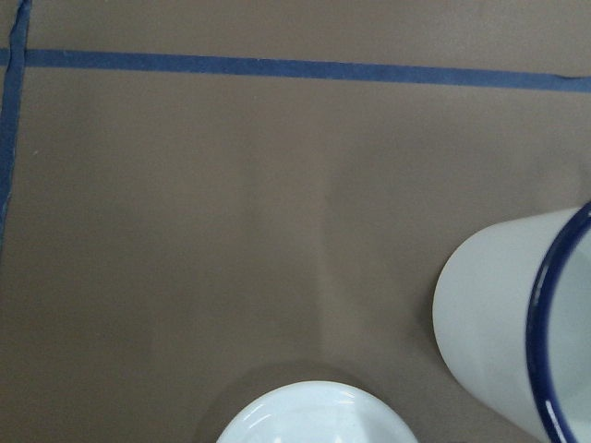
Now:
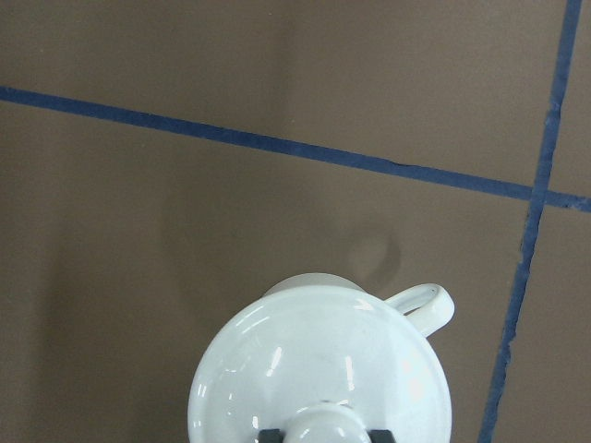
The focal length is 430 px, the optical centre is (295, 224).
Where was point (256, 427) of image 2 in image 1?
out of view
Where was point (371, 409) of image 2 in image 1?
out of view
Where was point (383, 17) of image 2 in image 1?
out of view
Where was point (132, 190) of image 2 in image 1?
[248, 157]
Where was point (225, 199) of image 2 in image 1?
[371, 151]
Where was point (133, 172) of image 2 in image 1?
[246, 134]
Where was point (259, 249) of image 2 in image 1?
[426, 207]
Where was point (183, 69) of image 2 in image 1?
[290, 1]
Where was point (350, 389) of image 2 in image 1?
out of view
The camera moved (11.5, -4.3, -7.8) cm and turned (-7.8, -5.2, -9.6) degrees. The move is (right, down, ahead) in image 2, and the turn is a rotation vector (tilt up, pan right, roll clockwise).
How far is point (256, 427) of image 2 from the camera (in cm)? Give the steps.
Same point in image 1: out of view, so can't triangulate
Estimated depth ≈ 16.4 cm
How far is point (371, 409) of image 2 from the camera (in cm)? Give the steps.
Same point in image 1: out of view, so can't triangulate
Estimated depth ≈ 16.3 cm
